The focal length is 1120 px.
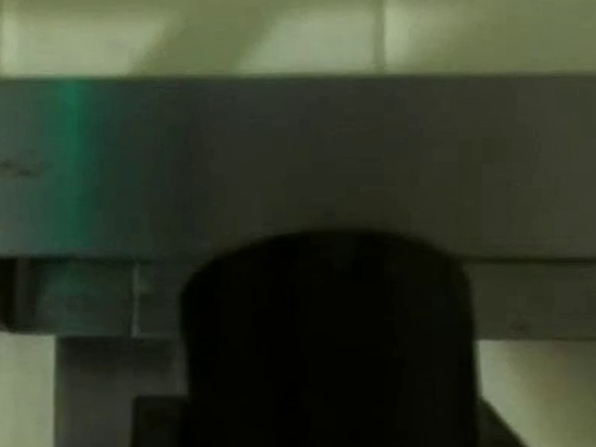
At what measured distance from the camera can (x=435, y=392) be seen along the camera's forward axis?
0.459 ft

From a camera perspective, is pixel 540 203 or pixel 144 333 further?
pixel 144 333

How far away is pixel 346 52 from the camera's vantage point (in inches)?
10.11

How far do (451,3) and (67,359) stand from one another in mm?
115

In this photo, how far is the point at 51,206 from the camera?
0.150 metres

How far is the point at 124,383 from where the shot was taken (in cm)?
23.3

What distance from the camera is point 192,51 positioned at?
0.252 m

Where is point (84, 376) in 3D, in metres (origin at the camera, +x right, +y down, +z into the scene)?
(-0.045, 0.032, 0.232)

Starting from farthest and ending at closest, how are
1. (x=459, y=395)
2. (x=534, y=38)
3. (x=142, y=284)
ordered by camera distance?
(x=534, y=38), (x=142, y=284), (x=459, y=395)

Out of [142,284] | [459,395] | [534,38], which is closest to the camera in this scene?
[459,395]

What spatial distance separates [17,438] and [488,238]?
11.8cm

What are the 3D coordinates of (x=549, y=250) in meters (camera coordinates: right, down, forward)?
(0.033, 0.004, 0.158)

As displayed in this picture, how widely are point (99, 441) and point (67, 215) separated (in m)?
0.093

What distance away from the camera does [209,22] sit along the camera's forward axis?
10.00 inches

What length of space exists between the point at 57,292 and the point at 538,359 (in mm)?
105

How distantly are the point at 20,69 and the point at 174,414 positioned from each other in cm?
12.0

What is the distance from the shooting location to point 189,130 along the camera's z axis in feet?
0.508

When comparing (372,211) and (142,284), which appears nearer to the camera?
(372,211)

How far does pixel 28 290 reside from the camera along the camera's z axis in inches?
8.96

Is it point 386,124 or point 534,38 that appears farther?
point 534,38

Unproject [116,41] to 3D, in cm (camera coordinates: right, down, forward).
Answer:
(-4.0, -4.0, 25.0)

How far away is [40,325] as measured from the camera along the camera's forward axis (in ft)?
0.757
